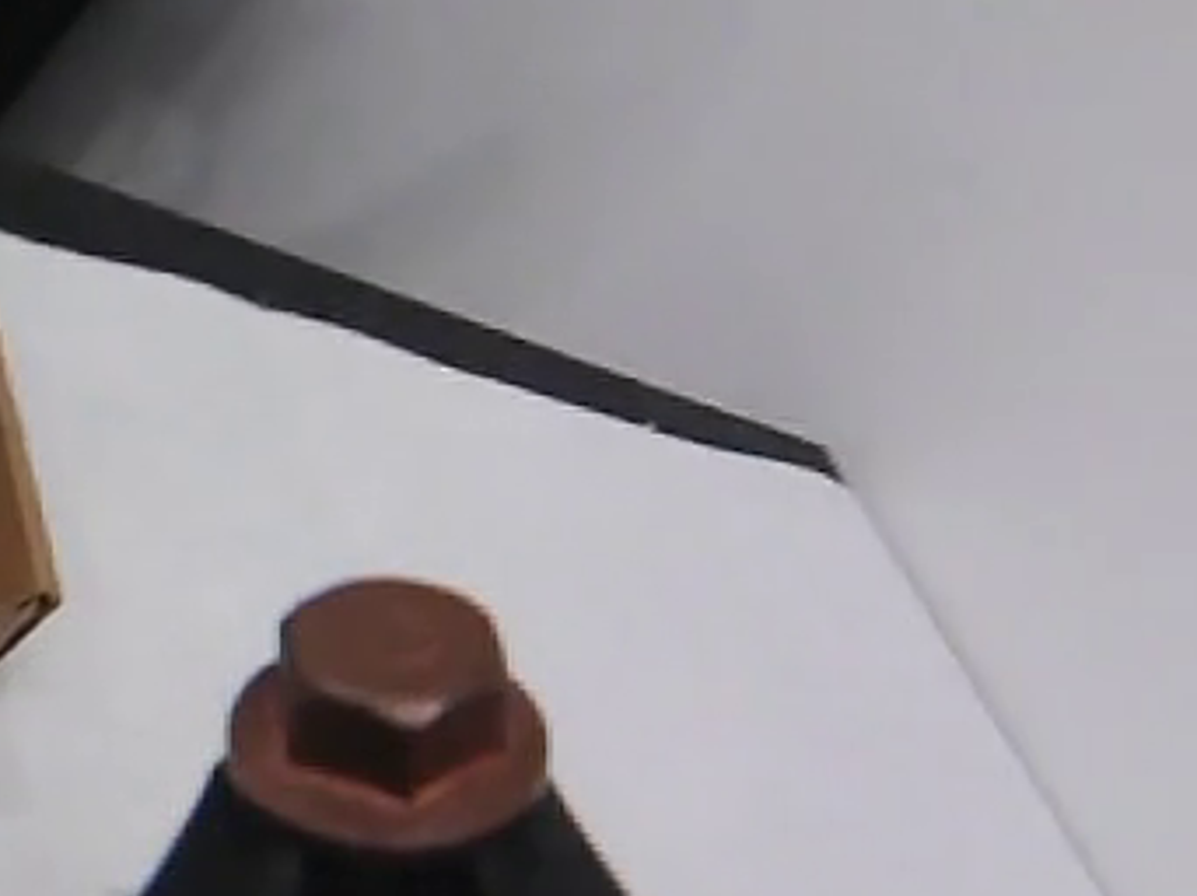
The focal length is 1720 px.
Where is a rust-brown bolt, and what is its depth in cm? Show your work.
Position in the image: (393, 740)
Endpoints: (232, 714), (537, 714)
Apparent size = 537 - 232 = 305 px
Real size ≈ 1.9 cm
Depth = focal length × real size / apparent size = 1720 × 1.9 / 305 = 10.7 cm
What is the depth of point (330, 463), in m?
0.567
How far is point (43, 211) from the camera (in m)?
0.558
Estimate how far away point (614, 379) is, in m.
0.771
